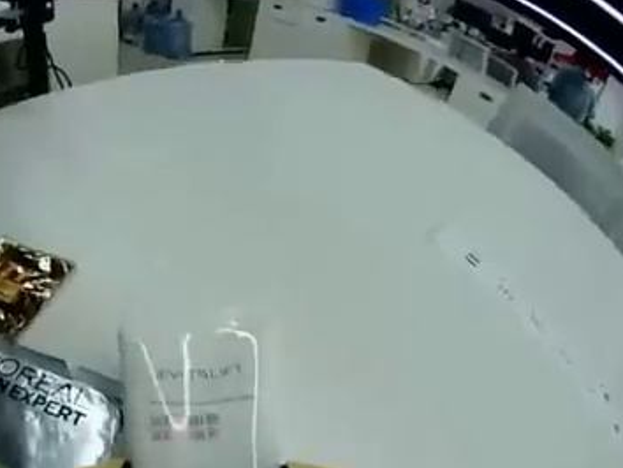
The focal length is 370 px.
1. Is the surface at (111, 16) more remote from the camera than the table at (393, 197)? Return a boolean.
true
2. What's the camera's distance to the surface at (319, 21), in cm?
around 224.1 cm
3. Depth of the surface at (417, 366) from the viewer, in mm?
around 206 mm
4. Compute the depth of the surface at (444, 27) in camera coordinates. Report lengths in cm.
around 406.4 cm
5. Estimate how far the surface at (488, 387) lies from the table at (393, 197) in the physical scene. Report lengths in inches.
around 7.6 in
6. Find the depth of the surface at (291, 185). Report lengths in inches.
around 12.2 in
